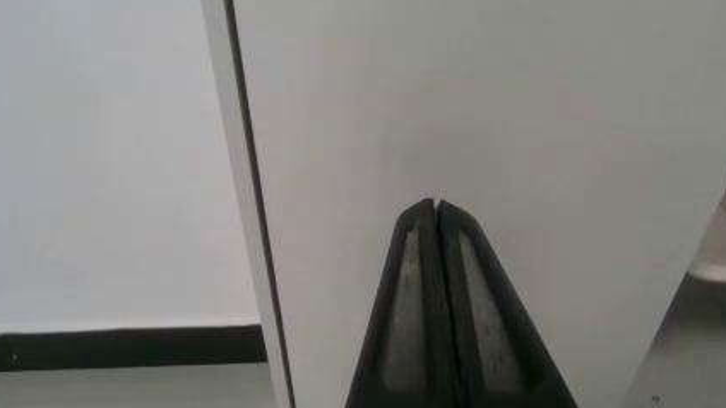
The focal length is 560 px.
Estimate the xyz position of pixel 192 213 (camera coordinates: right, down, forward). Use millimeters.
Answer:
(-181, 11, 610)

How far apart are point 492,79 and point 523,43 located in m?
0.018

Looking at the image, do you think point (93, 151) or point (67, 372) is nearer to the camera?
point (93, 151)

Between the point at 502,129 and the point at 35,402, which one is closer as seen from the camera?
the point at 502,129

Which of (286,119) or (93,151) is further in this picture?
(93,151)

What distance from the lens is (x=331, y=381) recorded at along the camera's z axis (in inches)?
13.35

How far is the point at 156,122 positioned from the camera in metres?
0.548

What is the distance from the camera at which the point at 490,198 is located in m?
0.266

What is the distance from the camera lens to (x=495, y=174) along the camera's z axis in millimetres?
258

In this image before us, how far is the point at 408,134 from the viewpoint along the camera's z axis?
0.245m

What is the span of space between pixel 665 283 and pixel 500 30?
18.2 cm

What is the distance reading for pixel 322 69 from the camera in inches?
8.93

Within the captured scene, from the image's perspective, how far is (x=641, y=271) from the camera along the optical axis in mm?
299

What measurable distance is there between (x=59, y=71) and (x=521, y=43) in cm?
44.7

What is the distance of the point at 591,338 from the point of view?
0.330 meters

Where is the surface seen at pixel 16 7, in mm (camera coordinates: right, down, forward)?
(-285, -161, 489)

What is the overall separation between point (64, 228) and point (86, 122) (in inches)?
5.58

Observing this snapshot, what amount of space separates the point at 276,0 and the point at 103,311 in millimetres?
597

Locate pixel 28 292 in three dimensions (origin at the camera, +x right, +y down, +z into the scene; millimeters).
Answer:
(-394, 105, 675)

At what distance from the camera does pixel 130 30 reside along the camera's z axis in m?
0.498

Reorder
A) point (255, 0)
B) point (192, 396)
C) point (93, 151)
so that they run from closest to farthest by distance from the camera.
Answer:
point (255, 0), point (93, 151), point (192, 396)

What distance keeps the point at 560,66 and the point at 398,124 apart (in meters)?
0.070

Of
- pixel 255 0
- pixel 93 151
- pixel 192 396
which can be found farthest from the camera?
pixel 192 396
